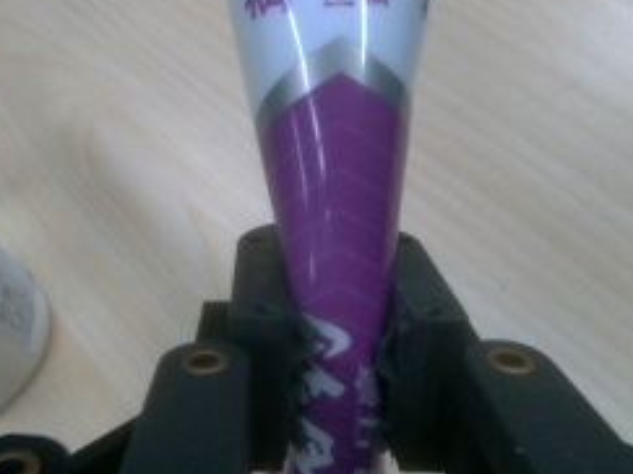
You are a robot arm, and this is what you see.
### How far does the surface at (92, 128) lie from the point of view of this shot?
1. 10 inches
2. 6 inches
1

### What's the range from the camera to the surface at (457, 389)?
3 inches

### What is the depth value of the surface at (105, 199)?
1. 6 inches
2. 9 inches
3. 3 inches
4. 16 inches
2

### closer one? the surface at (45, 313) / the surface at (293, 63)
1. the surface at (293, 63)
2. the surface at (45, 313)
1

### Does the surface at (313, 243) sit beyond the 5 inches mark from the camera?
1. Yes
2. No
2

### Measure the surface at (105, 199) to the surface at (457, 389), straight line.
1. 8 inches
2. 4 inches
1

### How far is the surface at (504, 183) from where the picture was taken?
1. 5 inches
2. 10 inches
2

